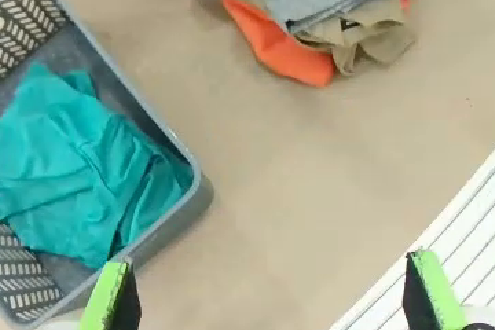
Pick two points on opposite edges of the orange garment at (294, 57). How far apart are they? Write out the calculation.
Physical span ≈ 12.4 cm
Edge pixels: (233, 18), (329, 80)
Apparent span = √((329 − 233)² + (80 − 18)²) = 114 px
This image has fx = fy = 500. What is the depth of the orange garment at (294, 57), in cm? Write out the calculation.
Depth = focal length × physical span / apparent span = 500 × 12.4 / 114 = 54.4 cm
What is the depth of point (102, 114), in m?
0.461
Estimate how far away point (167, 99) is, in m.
0.538
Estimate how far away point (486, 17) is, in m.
0.532
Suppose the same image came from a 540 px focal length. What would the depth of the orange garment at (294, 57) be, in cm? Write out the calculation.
Depth = focal length × physical span / apparent span = 540 × 12.4 / 114 = 58.7 cm
